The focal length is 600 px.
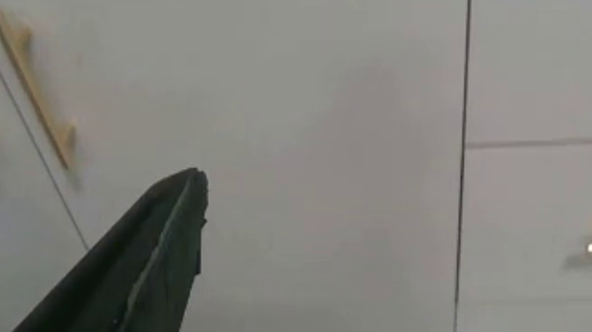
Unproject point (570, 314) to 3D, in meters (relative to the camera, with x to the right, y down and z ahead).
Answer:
(0.335, 0.181, 0.682)

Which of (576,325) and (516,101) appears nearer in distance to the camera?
(516,101)

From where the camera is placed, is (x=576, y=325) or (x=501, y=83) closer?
(x=501, y=83)

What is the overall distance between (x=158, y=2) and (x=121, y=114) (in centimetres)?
11.7

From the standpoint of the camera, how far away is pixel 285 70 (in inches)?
20.17

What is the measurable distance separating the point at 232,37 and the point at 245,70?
3.0 cm

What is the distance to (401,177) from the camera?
0.57 m

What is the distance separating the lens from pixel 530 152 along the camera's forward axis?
1.765 feet

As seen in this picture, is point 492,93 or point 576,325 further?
point 576,325

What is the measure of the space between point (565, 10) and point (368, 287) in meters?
0.37

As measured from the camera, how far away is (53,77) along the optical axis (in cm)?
54.4

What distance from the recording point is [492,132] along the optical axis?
0.53 metres

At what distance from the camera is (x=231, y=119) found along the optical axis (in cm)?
55.1

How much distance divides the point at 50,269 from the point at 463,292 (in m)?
0.47

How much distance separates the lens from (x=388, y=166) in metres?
0.57

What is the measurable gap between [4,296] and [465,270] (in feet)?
1.77

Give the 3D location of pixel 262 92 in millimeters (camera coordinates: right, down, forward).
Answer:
(-26, -62, 528)

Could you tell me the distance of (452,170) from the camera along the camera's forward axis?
56.0cm

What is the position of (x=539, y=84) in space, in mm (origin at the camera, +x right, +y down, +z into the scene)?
(209, -70, 493)

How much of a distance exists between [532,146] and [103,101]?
1.257 feet

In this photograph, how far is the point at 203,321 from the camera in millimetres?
755
